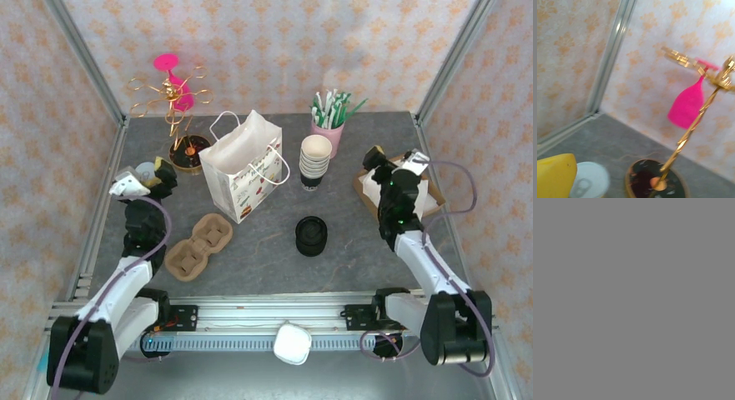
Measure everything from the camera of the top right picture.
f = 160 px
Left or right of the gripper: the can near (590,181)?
left
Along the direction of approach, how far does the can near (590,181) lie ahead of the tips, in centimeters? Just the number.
11.5
